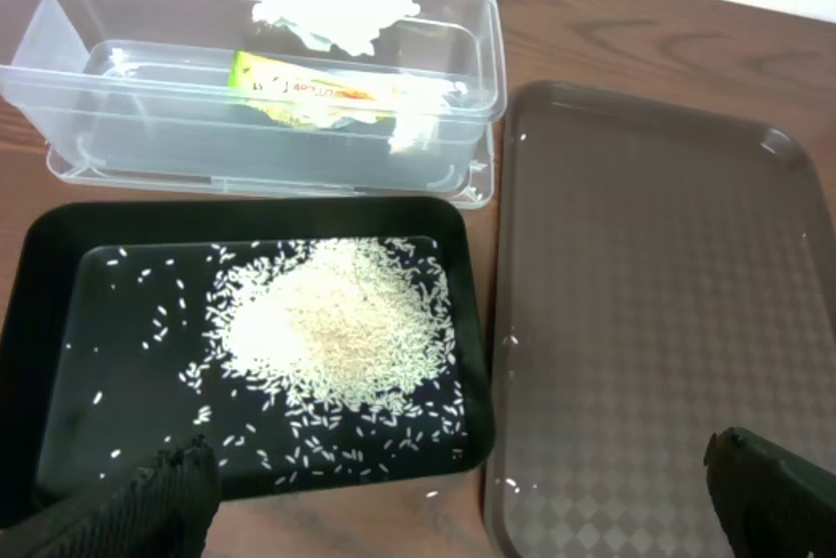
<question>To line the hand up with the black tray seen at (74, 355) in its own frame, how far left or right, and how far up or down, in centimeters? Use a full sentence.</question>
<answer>To line the gripper up with the black tray seen at (74, 355) in its own frame, it should move 23.8 cm left and 11.2 cm down.</answer>
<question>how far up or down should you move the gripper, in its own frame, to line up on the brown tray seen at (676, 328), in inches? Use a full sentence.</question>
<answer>The TCP, moving up or down in the gripper's frame to center on the brown tray seen at (676, 328), needs to go 5.5 in down.</answer>
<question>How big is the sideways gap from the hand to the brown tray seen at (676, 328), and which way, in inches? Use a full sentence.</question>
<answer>Taken left-right from the claw, the brown tray seen at (676, 328) is located 6.6 in right.</answer>
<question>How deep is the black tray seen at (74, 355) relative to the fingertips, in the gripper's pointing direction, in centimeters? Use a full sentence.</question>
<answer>The approach depth from the fingertips to the black tray seen at (74, 355) is about 19.2 cm.</answer>
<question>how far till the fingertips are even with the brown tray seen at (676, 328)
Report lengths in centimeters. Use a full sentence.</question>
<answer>The forward offset of the brown tray seen at (676, 328) from the gripper's fingertips along the tool axis is 27.0 cm.</answer>
